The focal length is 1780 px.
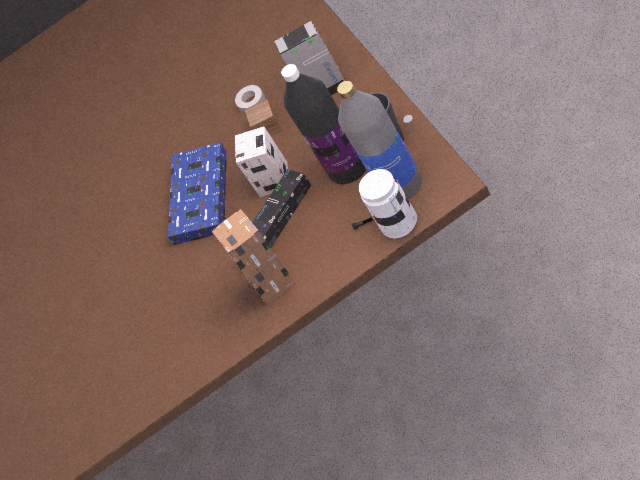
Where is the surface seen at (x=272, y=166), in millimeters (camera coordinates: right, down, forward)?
(-95, -147, 3540)

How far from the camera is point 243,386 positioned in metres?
4.578

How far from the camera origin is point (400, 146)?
3380 mm

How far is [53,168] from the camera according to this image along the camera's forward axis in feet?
12.779

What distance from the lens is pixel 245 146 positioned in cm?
353.7

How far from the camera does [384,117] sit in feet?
10.871

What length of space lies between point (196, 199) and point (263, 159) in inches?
7.74

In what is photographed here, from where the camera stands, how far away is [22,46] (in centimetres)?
416.9

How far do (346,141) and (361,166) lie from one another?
3.31 inches

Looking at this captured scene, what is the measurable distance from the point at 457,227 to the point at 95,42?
110.3 cm

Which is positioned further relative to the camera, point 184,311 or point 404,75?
point 404,75

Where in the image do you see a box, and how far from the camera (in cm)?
(310, 56), 360.5 cm

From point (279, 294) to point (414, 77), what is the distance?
1648mm

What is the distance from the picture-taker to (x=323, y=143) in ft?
11.304

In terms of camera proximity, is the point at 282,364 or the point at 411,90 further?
the point at 411,90

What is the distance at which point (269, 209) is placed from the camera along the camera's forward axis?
3532 millimetres

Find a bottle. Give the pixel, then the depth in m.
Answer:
(376, 137), 3.316 m

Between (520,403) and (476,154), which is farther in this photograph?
(476,154)

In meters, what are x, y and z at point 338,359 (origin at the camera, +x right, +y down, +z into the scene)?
(0.047, 0.304, 4.512)
